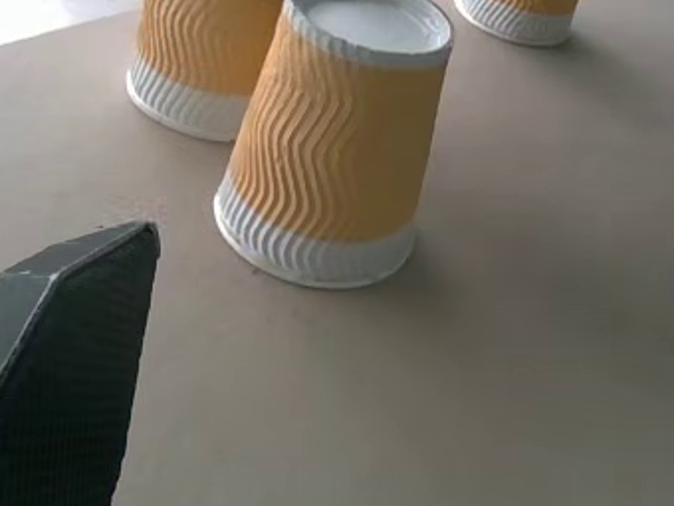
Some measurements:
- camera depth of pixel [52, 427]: 2.8 inches
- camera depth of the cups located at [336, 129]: 9.2 inches
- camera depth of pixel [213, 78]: 11.3 inches
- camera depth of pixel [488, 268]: 11.0 inches
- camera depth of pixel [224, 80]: 11.3 inches
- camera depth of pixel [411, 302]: 10.1 inches
